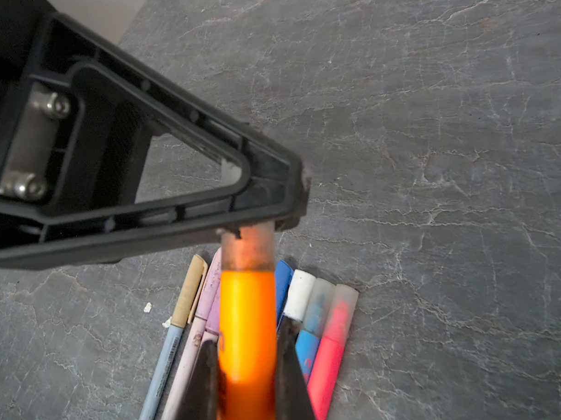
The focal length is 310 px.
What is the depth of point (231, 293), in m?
0.083
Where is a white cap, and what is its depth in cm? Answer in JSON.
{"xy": [302, 280], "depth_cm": 23.0}
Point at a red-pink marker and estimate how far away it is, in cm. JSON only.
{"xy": [327, 362], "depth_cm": 19.9}
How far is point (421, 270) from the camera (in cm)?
21.1
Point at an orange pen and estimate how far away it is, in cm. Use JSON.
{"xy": [247, 337], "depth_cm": 7.8}
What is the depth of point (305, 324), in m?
0.216
